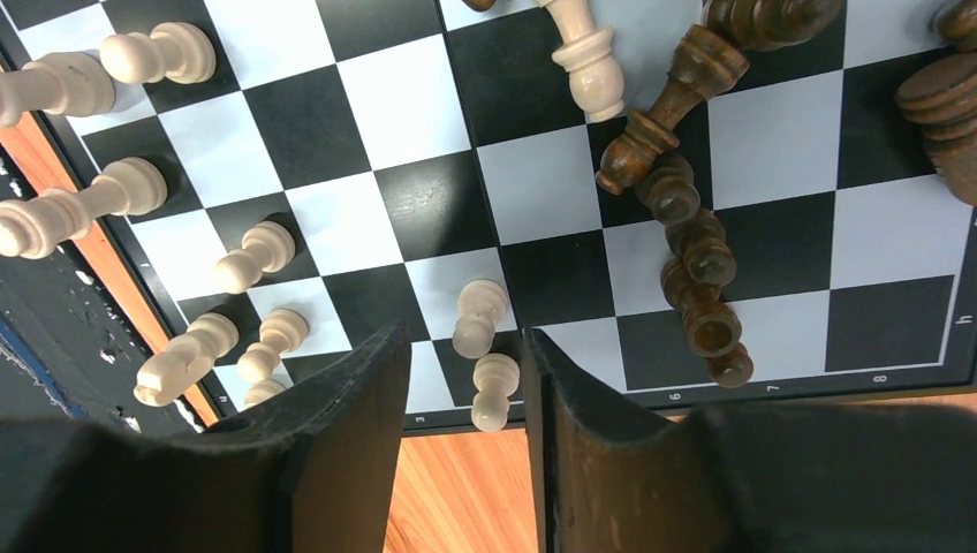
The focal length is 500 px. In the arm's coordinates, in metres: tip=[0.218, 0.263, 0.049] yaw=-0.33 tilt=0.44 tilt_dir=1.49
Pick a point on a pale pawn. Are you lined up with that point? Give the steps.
Pale pawn: pixel (171, 54)
Spot straight below the gripper: (463, 333)
Error right in the image ≈ -0.077 m
Error up in the image ≈ 0.078 m
Image right, in the arm's axes = (cos(yaw), sin(yaw)) = (cos(-0.33), sin(-0.33)) = (0.946, -0.324)
Image up, in the arm's axes = (-sin(yaw), cos(yaw)) = (0.324, 0.946)
Move = error right * image right + error up * image up = -0.077 * (0.946, -0.324) + 0.078 * (0.324, 0.946) = (-0.048, 0.099) m
New position = tip + move = (0.218, 0.263) + (-0.048, 0.099) = (0.170, 0.362) m
Length of the move = sqrt((-0.048)^2 + 0.099^2) = 0.110 m
Lined up (within 0.02 m)? 0.110 >= 0.02, so no
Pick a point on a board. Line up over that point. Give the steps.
Board: pixel (385, 129)
Spot straight below the gripper: (463, 333)
Error right in the image ≈ -0.024 m
Error up in the image ≈ 0.056 m
Image right, in the arm's axes = (cos(yaw), sin(yaw)) = (cos(-0.33), sin(-0.33)) = (0.946, -0.324)
Image up, in the arm's axes = (-sin(yaw), cos(yaw)) = (0.324, 0.946)
Move = error right * image right + error up * image up = -0.024 * (0.946, -0.324) + 0.056 * (0.324, 0.946) = (-0.005, 0.061) m
New position = tip + move = (0.218, 0.263) + (-0.005, 0.061) = (0.213, 0.324) m
Length of the move = sqrt((-0.005)^2 + 0.061^2) = 0.061 m
Lined up to begin with (within 0.02 m)? 0.061 >= 0.02, so no
